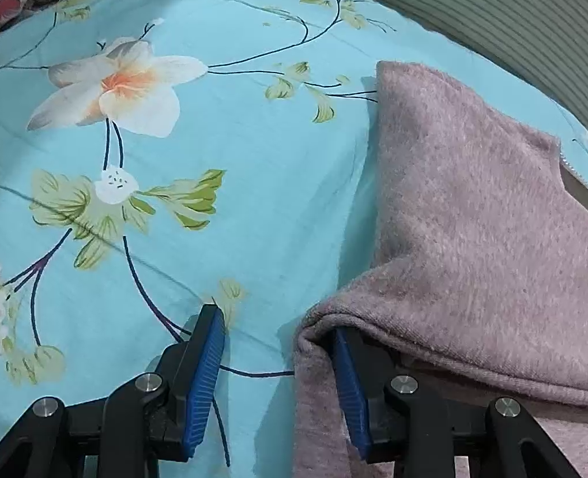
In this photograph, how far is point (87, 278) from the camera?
0.365 feet

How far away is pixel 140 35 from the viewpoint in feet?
0.68

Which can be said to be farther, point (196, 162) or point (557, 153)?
point (557, 153)

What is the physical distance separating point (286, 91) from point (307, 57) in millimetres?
48

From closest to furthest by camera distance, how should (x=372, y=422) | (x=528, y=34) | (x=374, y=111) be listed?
(x=372, y=422)
(x=374, y=111)
(x=528, y=34)

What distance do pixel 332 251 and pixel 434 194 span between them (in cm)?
5.1

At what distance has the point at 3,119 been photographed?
136mm

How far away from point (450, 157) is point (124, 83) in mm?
184

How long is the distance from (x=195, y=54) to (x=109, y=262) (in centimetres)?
15.6

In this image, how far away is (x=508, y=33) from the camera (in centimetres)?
28.8

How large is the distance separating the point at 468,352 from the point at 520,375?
0.099 ft

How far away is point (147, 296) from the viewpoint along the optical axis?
0.12 m

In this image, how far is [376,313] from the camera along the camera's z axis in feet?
0.35

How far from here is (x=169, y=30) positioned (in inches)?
8.47

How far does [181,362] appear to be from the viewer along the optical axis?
8.5 cm

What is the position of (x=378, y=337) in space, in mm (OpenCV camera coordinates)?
(26, 30, 105)

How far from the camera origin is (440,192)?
146mm

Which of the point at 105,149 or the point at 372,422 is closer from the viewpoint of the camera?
the point at 372,422

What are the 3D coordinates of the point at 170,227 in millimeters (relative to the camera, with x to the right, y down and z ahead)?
(-48, -4, 134)

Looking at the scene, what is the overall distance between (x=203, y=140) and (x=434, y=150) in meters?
0.11

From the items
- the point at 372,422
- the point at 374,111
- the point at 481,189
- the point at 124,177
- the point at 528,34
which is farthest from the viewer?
the point at 528,34

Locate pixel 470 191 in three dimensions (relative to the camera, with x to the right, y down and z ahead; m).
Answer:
(0.086, -0.022, 0.157)

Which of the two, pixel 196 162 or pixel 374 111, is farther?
pixel 374 111
